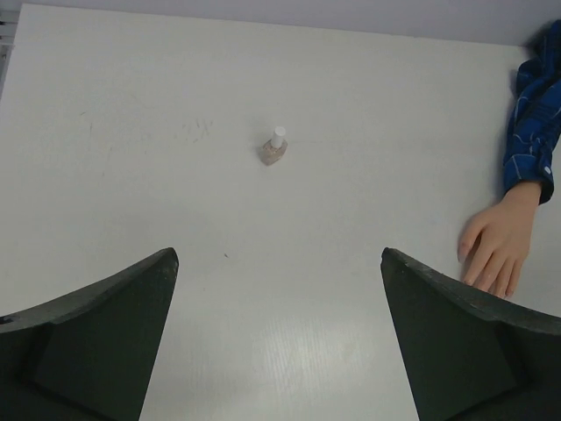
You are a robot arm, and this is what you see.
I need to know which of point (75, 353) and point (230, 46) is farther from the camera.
point (230, 46)
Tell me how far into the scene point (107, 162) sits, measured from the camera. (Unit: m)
0.457
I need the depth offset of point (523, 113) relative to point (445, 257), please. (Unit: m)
0.109
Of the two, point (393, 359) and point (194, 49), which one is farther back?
point (194, 49)
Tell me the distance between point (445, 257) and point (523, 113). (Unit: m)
0.330
